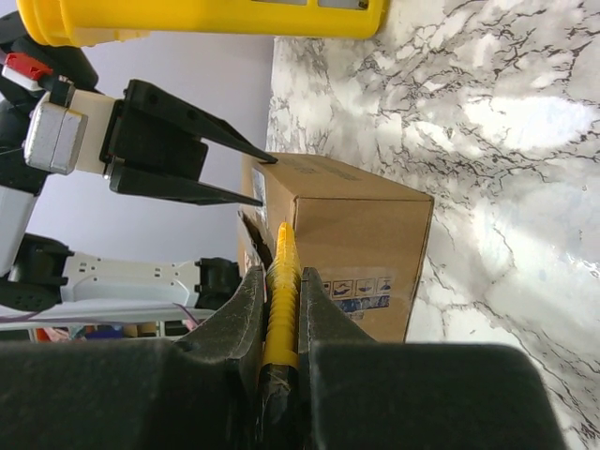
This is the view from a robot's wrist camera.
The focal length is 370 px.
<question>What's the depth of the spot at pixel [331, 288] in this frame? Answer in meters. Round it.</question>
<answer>About 0.23 m.</answer>
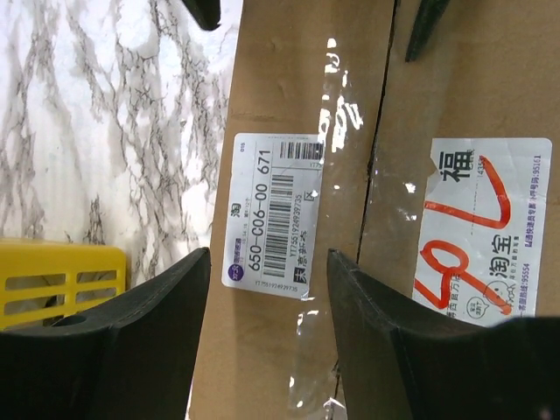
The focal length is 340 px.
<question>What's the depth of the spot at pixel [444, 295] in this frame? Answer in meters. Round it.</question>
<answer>About 0.13 m.</answer>
